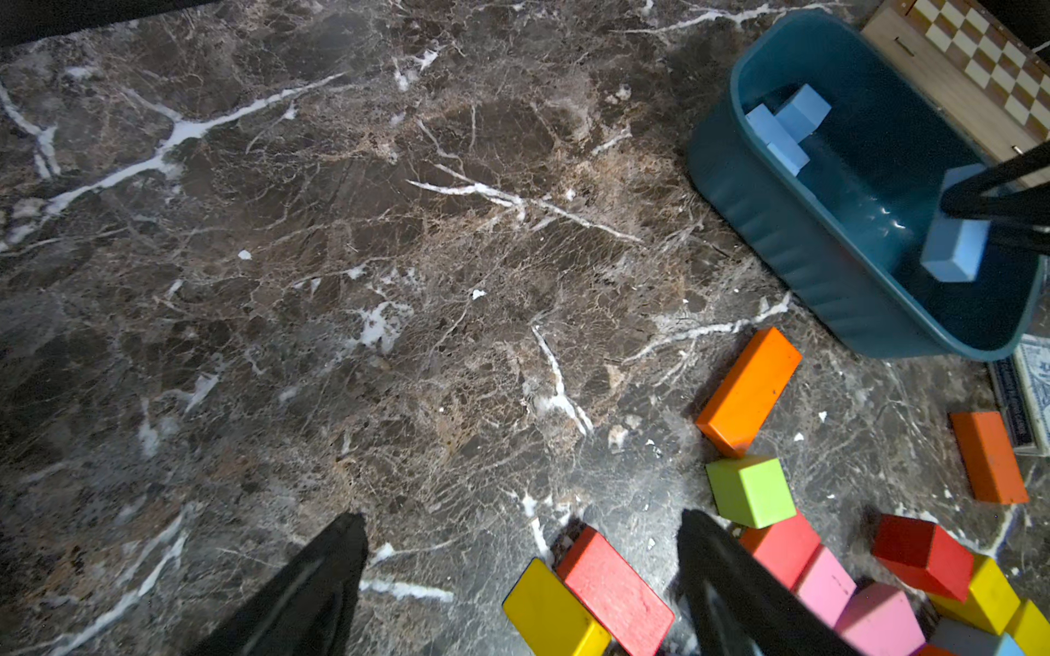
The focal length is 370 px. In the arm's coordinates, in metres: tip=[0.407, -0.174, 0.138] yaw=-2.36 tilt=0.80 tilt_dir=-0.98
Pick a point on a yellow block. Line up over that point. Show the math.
Yellow block: pixel (559, 630)
Spot straight below the gripper: (474, 483)
Error right in the image ≈ 0.041 m
Error up in the image ≈ -0.061 m
Image right, in the arm's axes = (cos(yaw), sin(yaw)) = (cos(-2.36), sin(-2.36)) = (-0.710, -0.704)
Image up, in the arm's axes = (-sin(yaw), cos(yaw)) = (0.704, -0.710)
Move = error right × image right + error up × image up = 0.041 × (-0.710, -0.704) + (-0.061) × (0.704, -0.710) = (-0.072, 0.014) m
New position = tip + move = (0.407, -0.174) + (-0.072, 0.014) = (0.335, -0.160) m
Length of the move = √((-0.072)² + 0.014²) = 0.073 m
Lined up before moving (within 0.02 m)? 0.073 ≥ 0.02, so no
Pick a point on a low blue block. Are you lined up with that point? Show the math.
Low blue block: pixel (804, 112)
Spot straight below the gripper: (474, 483)
Error right in the image ≈ 0.255 m
Error up in the image ≈ 0.257 m
Image right, in the arm's axes = (cos(yaw), sin(yaw)) = (cos(-2.36), sin(-2.36)) = (-0.710, -0.704)
Image up, in the arm's axes = (-sin(yaw), cos(yaw)) = (0.704, -0.710)
Move = error right × image right + error up × image up = 0.255 × (-0.710, -0.704) + 0.257 × (0.704, -0.710) = (0.000, -0.362) m
New position = tip + move = (0.407, -0.174) + (0.000, -0.362) = (0.407, -0.536) m
Length of the move = √(0.000² + (-0.362)²) = 0.362 m
Lined up (within 0.02 m)? 0.362 ≥ 0.02, so no
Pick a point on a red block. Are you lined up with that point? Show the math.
Red block: pixel (916, 550)
Spot straight below the gripper: (474, 483)
Error right in the image ≈ 0.272 m
Error up in the image ≈ -0.040 m
Image right, in the arm's axes = (cos(yaw), sin(yaw)) = (cos(-2.36), sin(-2.36)) = (-0.710, -0.704)
Image up, in the arm's axes = (-sin(yaw), cos(yaw)) = (0.704, -0.710)
Move = error right × image right + error up × image up = 0.272 × (-0.710, -0.704) + (-0.040) × (0.704, -0.710) = (-0.221, -0.163) m
New position = tip + move = (0.407, -0.174) + (-0.221, -0.163) = (0.186, -0.337) m
Length of the move = √((-0.221)² + (-0.163)²) = 0.275 m
Lined up (within 0.02 m)? 0.275 ≥ 0.02, so no
